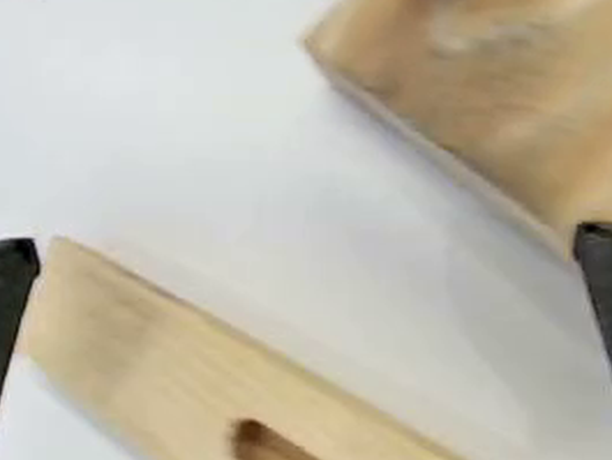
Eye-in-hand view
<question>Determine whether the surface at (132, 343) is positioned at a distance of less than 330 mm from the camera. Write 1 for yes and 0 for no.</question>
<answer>1</answer>
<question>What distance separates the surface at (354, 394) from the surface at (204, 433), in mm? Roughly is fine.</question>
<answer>42 mm</answer>
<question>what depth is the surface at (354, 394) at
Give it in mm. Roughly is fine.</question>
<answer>189 mm</answer>
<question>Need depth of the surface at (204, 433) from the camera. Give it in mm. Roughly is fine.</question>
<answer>185 mm</answer>
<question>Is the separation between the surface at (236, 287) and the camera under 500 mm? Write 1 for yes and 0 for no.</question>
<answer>1</answer>
